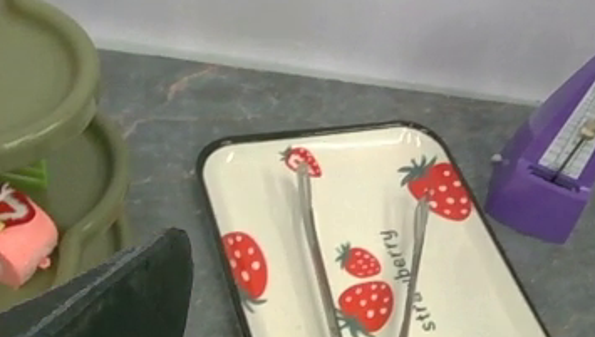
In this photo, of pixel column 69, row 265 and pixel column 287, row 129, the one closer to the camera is pixel column 69, row 265.
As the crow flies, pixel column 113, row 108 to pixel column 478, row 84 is 42 centimeters.
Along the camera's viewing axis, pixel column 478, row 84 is 86 centimeters out.
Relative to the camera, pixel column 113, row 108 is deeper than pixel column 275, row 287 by 10 centimeters.
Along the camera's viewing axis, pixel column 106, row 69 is 76 centimeters out.
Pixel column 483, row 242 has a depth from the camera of 70 centimeters.
